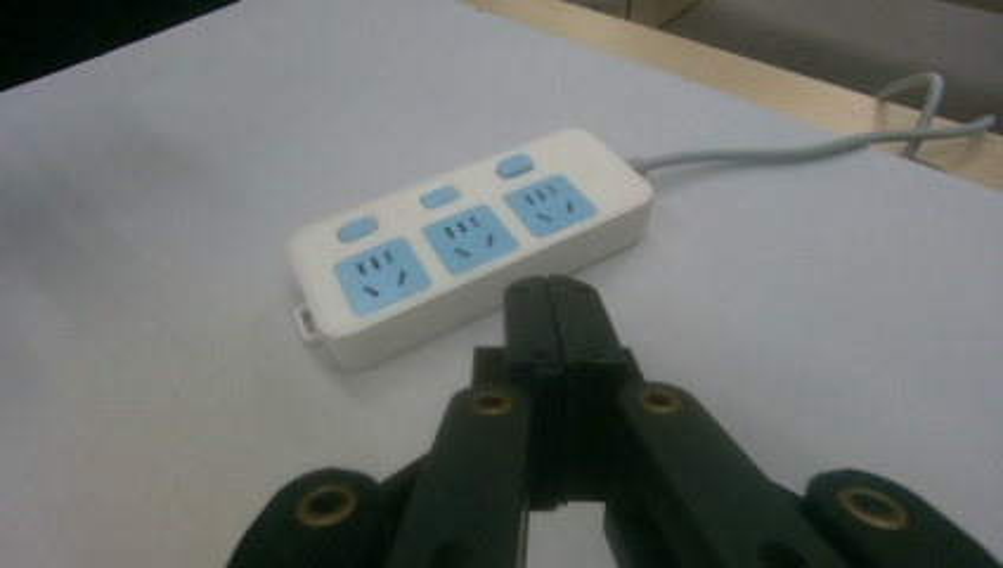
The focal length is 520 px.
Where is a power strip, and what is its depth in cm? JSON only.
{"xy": [408, 263], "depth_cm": 21.9}
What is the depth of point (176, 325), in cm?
24.2
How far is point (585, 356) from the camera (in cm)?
8.3
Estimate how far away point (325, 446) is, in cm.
20.2
